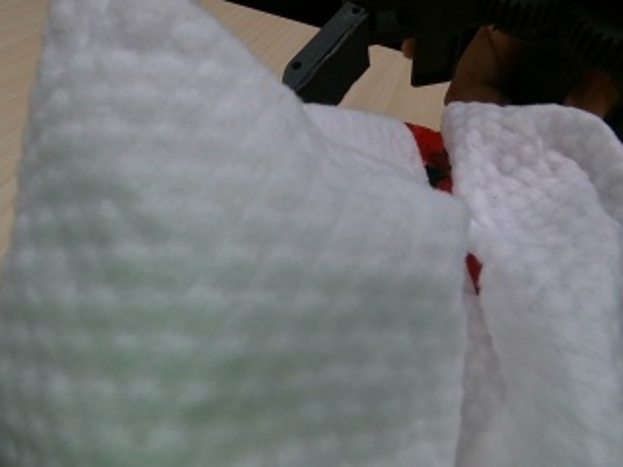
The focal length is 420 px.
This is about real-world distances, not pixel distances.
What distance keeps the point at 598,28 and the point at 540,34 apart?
0.02 meters

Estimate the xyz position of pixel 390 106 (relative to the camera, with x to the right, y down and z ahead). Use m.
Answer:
(0.067, -0.108, 0.355)

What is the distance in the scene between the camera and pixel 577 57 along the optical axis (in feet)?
0.42

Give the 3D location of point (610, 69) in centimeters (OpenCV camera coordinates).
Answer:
(9.1, -5.0, 12.4)

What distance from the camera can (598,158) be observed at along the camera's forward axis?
7.8 cm

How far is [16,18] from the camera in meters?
0.37

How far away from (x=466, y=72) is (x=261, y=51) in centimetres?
26.4

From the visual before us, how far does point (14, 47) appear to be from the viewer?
1.100 ft

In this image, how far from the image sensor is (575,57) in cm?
12.8

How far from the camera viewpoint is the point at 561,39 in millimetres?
131

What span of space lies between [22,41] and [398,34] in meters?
0.34

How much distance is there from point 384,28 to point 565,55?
64mm

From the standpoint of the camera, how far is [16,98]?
293 mm

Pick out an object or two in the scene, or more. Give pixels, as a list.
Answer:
- ball (427, 144)
- wipe (207, 273)

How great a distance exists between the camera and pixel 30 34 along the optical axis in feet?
1.16
